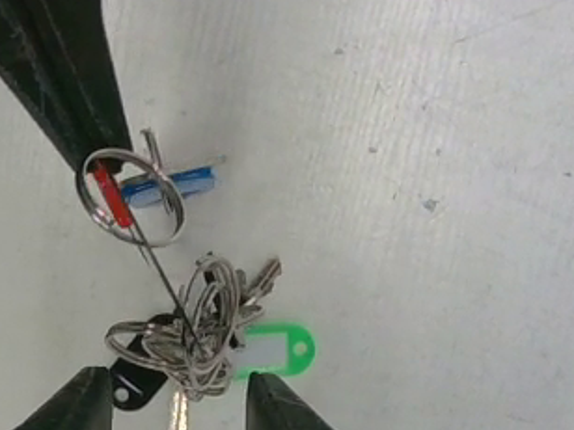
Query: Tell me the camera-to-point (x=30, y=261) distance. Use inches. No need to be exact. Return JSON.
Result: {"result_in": 12}
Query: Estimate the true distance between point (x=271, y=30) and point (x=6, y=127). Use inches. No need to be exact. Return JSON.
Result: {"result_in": 4}
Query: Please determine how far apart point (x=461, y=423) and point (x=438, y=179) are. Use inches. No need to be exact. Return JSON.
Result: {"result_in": 4}
